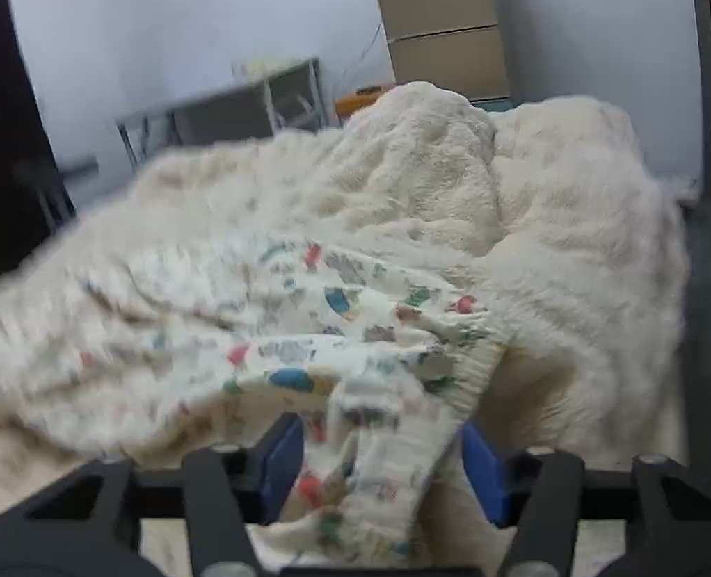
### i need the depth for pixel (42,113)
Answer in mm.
2115 mm from the camera.

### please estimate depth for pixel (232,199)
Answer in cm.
109.8 cm, roughly.

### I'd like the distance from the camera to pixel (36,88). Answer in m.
Roughly 2.063 m from the viewpoint.

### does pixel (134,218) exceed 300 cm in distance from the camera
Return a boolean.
false

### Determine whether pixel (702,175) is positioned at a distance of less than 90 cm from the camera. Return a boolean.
false

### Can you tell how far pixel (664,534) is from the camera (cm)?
Its depth is about 5.8 cm.

